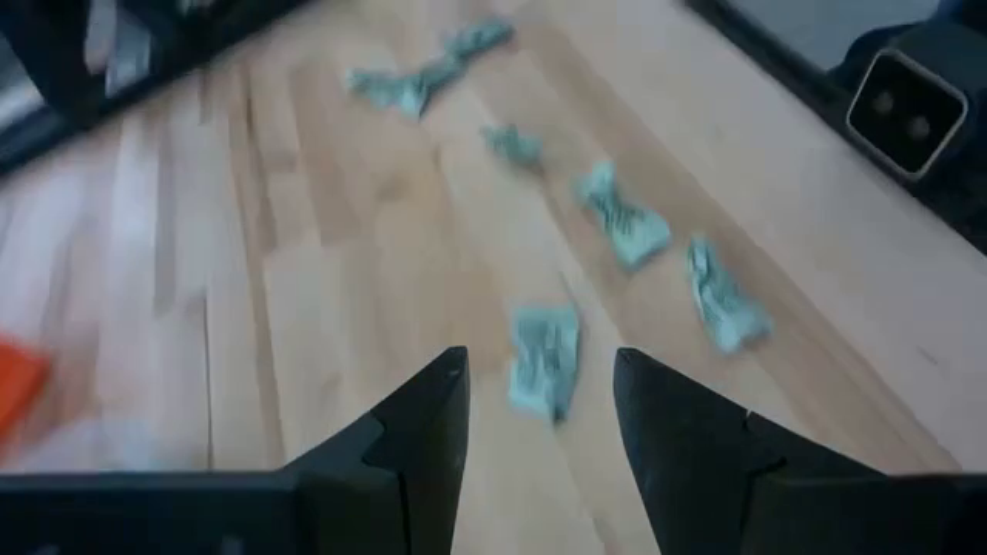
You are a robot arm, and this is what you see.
How far ahead of your fingertips is the pale green packet located at (734, 318), counting only the way the gripper faces in centimeters?
Around 9.2 cm to go.
Which direction, left or right, aligns the end effector with the pale green packet located at (734, 318)?
Pretty sure it's right.
